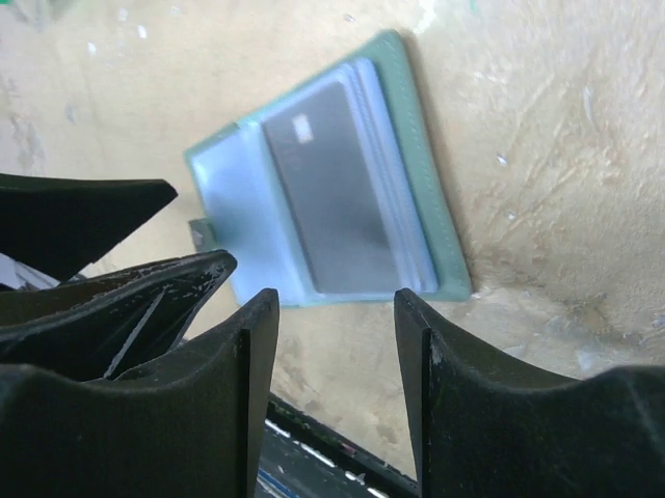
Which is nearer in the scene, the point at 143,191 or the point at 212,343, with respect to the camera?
the point at 212,343

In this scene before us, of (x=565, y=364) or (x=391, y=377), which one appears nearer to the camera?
(x=565, y=364)

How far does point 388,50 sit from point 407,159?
0.131 ft

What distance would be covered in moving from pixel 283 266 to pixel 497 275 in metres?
0.110

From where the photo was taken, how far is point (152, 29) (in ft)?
0.764

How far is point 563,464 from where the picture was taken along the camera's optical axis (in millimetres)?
44

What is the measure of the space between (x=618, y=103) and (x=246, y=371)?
4.87 inches

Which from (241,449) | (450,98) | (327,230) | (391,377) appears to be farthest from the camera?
(391,377)

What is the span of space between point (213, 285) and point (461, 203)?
0.372 feet

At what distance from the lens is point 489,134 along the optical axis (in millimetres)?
138

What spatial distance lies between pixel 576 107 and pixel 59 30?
0.355 metres

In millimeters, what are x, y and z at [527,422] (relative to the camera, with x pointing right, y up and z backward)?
(23, -21, -50)

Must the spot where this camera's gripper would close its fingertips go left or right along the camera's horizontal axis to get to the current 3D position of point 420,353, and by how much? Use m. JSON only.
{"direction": "right", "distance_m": 0.022}

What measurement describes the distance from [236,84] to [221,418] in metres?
0.176

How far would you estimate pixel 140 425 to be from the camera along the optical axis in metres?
0.051

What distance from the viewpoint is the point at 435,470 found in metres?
0.088

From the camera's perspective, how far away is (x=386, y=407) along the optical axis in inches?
8.52

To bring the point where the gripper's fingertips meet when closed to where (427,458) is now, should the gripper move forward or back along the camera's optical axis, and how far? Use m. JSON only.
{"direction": "back", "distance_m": 0.054}

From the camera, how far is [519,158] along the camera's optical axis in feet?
0.440

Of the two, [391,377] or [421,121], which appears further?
[391,377]

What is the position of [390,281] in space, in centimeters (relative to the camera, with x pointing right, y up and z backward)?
(2.1, -1.1, -17.2)

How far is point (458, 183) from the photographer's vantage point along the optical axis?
0.493ft

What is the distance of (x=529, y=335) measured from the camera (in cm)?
15.3

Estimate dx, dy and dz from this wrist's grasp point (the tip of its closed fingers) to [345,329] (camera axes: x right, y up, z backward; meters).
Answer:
(0.004, -0.024, -0.067)

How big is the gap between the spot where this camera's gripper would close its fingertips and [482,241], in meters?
0.059

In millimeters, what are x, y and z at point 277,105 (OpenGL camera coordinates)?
(-27, 66, -179)

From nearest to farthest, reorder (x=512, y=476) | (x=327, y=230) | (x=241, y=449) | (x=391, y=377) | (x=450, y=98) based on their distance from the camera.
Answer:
(x=512, y=476) → (x=241, y=449) → (x=450, y=98) → (x=327, y=230) → (x=391, y=377)
